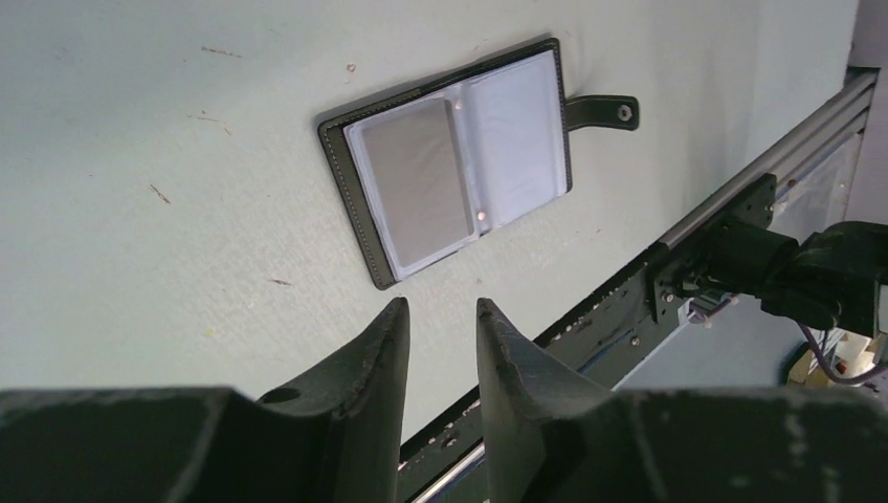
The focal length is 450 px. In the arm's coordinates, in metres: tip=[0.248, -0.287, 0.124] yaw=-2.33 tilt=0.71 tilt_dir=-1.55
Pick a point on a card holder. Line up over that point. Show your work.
Card holder: at (448, 157)
Spot straight below the gripper: (330, 214)
Offset right in the image: about 0.069 m
Offset up in the image: about 0.024 m
Image right, in the arm's axes = (cos(yaw), sin(yaw)) = (cos(-2.33), sin(-2.33)) = (-0.688, -0.725)
Image up, in the arm's axes = (-sin(yaw), cos(yaw)) = (0.725, -0.688)
Move = offset right * image right + offset up * image up = 0.069 * (-0.688, -0.725) + 0.024 * (0.725, -0.688) = (-0.030, -0.067) m
Goal = tip + move = (0.248, -0.287) + (-0.030, -0.067) = (0.218, -0.354) m
Length of the move = sqrt((-0.030)^2 + (-0.067)^2) = 0.073 m
Lined up already (within 0.02 m)? 0.073 >= 0.02, so no
